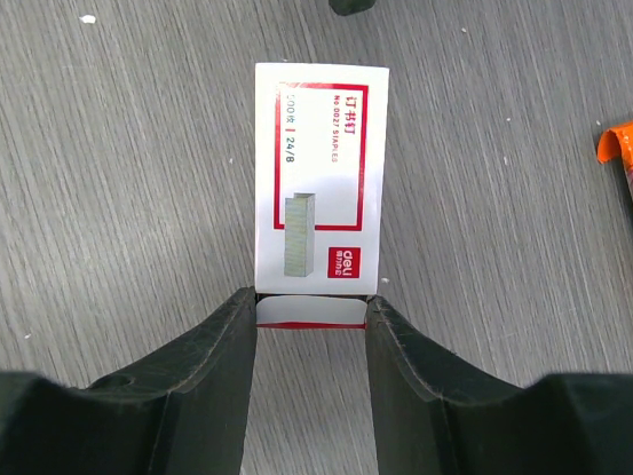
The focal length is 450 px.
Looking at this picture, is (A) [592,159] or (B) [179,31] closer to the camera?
(B) [179,31]

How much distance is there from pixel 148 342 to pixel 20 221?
71 millimetres

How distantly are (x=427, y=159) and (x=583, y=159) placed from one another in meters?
0.094

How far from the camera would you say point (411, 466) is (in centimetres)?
7.3

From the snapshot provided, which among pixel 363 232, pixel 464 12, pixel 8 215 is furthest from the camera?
pixel 464 12

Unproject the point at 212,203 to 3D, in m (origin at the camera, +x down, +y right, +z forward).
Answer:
(-0.015, -0.046, 0.199)

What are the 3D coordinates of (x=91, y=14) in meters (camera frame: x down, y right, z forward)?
(-0.094, -0.095, 0.190)

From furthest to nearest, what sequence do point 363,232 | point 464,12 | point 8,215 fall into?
1. point 464,12
2. point 8,215
3. point 363,232

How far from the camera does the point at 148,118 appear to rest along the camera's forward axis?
0.636ft

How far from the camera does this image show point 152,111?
194mm

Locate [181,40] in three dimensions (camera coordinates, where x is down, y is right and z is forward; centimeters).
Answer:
(-8.6, -5.9, 19.8)

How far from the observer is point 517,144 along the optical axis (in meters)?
0.236

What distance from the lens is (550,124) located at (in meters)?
0.241

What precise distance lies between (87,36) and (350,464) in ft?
0.736

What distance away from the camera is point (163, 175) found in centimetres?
19.5

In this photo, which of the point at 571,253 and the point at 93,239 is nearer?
the point at 93,239

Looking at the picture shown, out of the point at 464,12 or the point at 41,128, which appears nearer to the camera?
the point at 41,128

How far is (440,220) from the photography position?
0.224 meters

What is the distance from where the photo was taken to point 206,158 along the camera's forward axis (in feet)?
0.653

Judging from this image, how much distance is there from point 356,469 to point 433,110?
180 mm

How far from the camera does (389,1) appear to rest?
0.221 m

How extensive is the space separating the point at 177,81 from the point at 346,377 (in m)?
0.154

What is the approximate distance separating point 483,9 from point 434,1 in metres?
0.028
